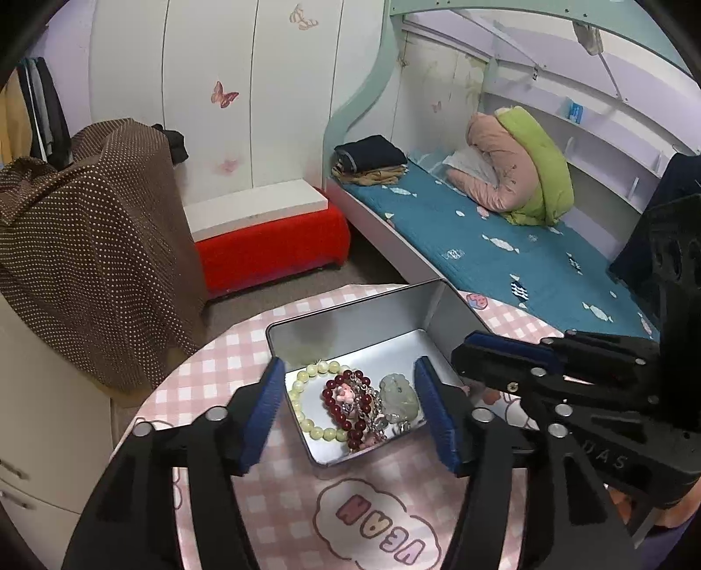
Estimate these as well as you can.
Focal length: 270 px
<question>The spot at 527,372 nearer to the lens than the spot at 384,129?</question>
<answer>Yes</answer>
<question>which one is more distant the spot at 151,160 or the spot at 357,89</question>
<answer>That would be the spot at 357,89.</answer>
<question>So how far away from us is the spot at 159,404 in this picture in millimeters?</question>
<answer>I'd estimate 176 millimetres.</answer>
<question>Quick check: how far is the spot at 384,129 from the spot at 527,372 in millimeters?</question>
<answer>1590 millimetres or so.</answer>
